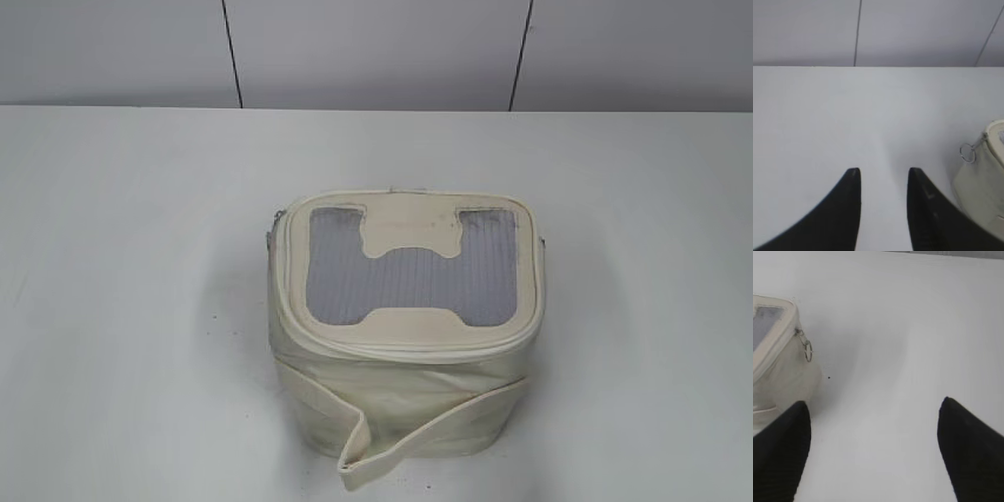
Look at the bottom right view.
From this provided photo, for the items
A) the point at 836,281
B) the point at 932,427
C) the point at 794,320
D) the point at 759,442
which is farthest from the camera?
the point at 836,281

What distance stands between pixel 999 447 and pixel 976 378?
0.341 metres

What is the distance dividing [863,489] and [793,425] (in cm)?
25.9

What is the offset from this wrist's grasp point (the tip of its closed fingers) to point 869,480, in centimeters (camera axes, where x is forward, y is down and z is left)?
(21.0, 11.0, 1.0)

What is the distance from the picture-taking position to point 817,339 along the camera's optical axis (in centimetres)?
46.0

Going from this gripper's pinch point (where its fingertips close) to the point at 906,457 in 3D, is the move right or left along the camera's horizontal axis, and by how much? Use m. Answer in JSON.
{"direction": "right", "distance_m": 0.038}

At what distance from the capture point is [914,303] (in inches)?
19.53

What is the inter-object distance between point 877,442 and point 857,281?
0.349m

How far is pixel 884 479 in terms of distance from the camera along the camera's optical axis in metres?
0.332

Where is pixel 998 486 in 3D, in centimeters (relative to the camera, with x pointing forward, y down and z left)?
(6.9, 2.9, -3.2)

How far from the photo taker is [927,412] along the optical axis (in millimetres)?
376

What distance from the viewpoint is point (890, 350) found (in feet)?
1.439

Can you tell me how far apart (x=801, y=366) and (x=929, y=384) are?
0.630 feet

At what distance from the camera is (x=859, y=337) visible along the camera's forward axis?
0.458 m

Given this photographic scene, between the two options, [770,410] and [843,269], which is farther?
[843,269]

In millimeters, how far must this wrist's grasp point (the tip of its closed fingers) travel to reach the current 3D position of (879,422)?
254

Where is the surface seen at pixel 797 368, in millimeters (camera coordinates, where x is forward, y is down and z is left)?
(327, -11, 103)

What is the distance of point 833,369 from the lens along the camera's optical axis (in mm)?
424

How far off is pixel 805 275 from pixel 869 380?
0.309 meters

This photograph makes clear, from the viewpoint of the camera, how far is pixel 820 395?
0.399 m

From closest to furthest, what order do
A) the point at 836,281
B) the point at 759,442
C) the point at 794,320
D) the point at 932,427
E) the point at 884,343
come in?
the point at 759,442
the point at 794,320
the point at 932,427
the point at 884,343
the point at 836,281

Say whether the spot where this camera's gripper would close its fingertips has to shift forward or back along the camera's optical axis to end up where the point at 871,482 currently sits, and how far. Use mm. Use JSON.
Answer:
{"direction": "forward", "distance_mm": 209}

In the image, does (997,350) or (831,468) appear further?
(997,350)

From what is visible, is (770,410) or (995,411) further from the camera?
(995,411)

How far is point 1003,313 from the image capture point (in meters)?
0.469

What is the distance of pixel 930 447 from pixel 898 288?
329mm

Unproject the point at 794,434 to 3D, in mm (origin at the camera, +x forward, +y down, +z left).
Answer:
(100, 22, 32)
